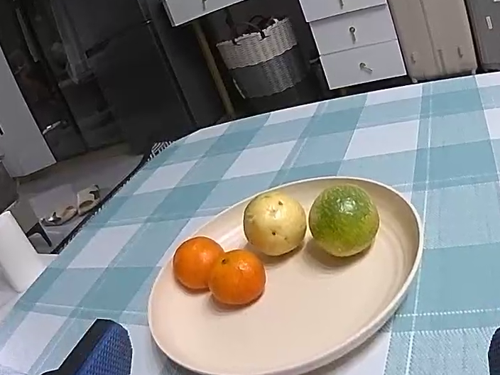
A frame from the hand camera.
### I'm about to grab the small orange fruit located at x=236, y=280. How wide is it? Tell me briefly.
About 3.8 centimeters.

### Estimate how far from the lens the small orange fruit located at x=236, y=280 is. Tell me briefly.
Looks like 28.1 centimeters.

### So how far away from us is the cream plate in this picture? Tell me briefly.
It's 27.4 centimeters away.

